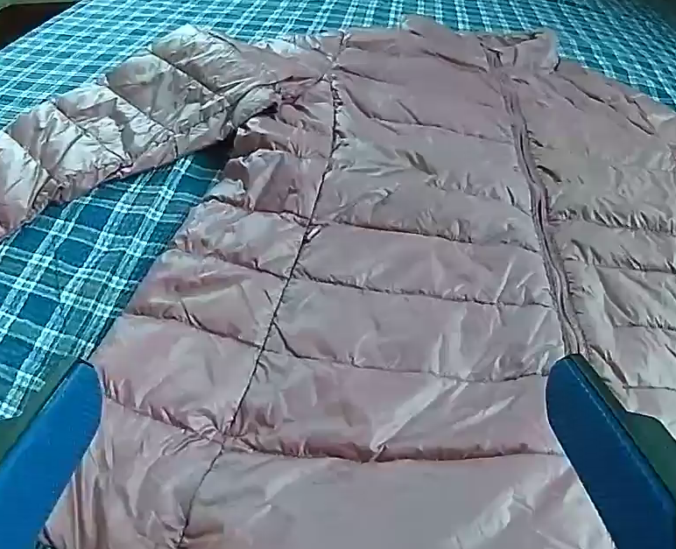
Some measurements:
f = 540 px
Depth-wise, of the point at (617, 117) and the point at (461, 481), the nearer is the point at (461, 481).
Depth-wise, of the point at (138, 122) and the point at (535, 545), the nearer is the point at (535, 545).
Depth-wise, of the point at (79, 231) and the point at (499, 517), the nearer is the point at (499, 517).
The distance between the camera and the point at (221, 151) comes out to 44.1 cm.
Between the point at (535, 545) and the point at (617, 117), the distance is 48.4 cm.
